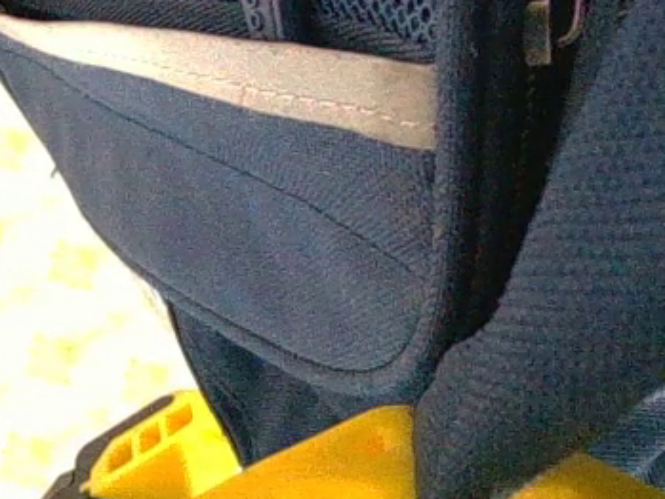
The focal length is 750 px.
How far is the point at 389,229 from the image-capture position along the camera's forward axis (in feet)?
0.32

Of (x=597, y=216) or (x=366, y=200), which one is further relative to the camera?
(x=366, y=200)

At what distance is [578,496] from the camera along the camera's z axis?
71 millimetres

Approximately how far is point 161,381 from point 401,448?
77.5 cm

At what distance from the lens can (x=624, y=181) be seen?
58mm

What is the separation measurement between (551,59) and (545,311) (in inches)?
1.16

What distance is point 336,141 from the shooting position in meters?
0.10

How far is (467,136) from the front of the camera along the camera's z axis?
0.266ft

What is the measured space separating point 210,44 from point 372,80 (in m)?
0.04

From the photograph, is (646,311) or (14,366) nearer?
(646,311)

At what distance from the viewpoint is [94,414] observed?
802 mm

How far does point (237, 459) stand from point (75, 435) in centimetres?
58.2

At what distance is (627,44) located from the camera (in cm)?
5.7

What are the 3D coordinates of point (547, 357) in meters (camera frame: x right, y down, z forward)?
(0.019, 0.010, 0.066)

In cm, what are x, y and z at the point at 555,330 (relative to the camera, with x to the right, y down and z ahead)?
(2.0, 0.7, 6.5)

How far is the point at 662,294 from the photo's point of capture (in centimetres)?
5.9

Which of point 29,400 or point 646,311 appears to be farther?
point 29,400

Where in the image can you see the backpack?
(201, 227)
